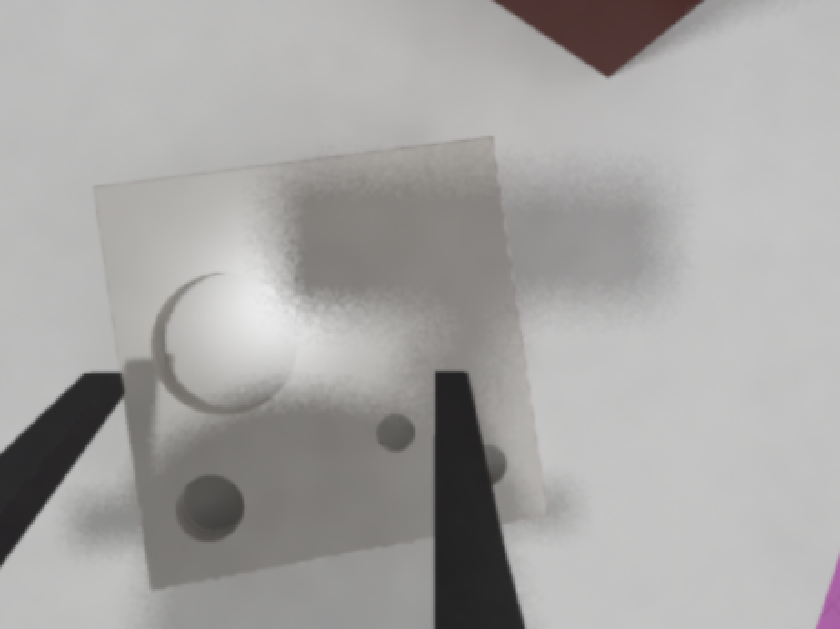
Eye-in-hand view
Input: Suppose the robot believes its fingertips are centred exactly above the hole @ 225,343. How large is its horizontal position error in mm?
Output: ~14 millimetres
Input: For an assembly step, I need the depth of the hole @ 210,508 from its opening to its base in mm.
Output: ~7 millimetres
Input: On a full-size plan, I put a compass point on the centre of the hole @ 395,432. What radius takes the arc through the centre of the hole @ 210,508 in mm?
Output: ~42 millimetres
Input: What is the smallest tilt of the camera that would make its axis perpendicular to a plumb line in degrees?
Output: ~84°
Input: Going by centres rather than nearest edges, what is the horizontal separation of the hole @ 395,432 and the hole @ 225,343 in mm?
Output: ~41 millimetres
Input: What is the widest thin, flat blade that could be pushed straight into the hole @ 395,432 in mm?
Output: ~8 millimetres
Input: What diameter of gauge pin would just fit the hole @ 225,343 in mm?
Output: ~30 millimetres
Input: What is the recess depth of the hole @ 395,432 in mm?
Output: ~4 millimetres
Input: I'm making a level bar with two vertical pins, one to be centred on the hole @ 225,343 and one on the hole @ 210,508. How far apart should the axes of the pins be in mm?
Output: ~35 millimetres
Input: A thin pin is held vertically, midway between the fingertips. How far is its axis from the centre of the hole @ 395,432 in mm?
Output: ~27 millimetres
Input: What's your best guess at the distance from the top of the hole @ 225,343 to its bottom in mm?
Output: ~9 millimetres
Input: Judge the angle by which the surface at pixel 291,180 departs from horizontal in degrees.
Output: ~0°
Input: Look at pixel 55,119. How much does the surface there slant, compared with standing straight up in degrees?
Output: ~90°
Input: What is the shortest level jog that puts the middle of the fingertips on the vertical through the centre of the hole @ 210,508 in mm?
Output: ~33 millimetres
